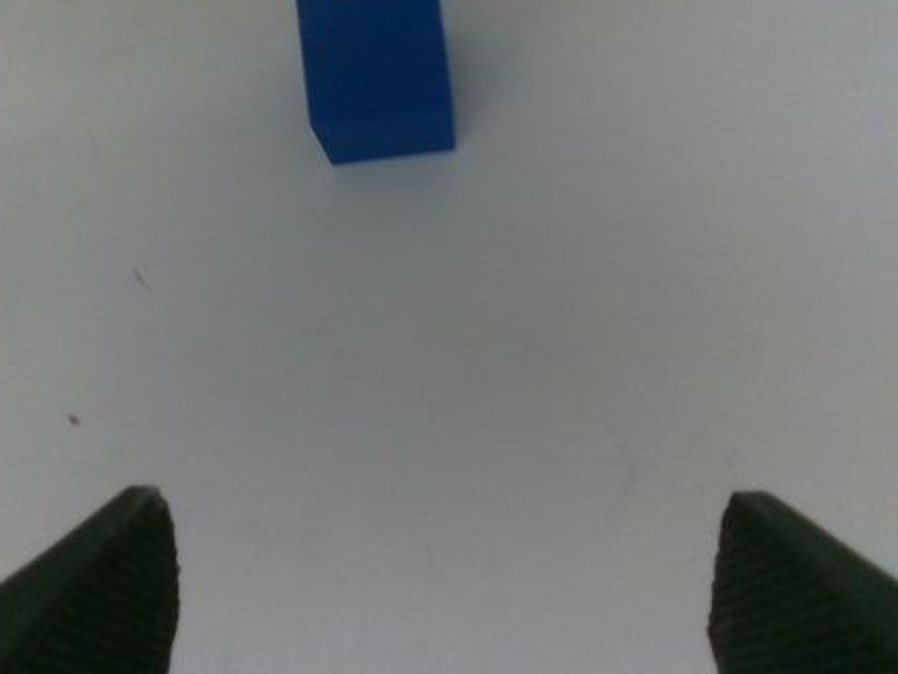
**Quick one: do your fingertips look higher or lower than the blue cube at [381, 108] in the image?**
lower

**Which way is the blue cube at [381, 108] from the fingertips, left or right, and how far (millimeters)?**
left 12

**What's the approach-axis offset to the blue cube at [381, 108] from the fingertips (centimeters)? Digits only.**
21.4

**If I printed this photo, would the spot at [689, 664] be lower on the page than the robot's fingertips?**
yes

